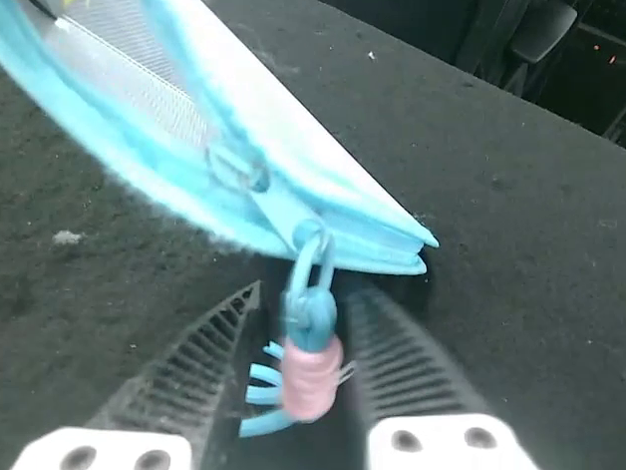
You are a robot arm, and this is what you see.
Operator: For this image, determine the depth of the spot at (329, 427). Answer in metres. Reply in plain English.
Robot: The estimated depth of the spot at (329, 427) from the camera is 0.197 meters.
Operator: distance camera the spot at (54, 424)
Answer in metres. Reply in plain English.
Robot: Measured from the camera, the spot at (54, 424) is 0.182 meters away.
Operator: Between the spot at (471, 89) and the spot at (159, 416), how far is it? Answer in metres. Reply in plain English.
Robot: Straight-line distance, the spot at (159, 416) to the spot at (471, 89): 0.378 meters.
Operator: Which one is less deep in the scene, the spot at (159, 416) or the spot at (96, 345)? Reply in plain English.
Robot: Checking the spot at (159, 416) against the spot at (96, 345), the one with less depth is the spot at (159, 416).
Operator: Is it the case that the spot at (471, 89) is closer to the camera than the spot at (581, 180)? Yes or no?
Robot: no
Operator: Say the depth of the spot at (85, 405). Answer in metres. Reply in plain English.
Robot: From the viewpoint of this photo, the spot at (85, 405) is 0.189 meters away.
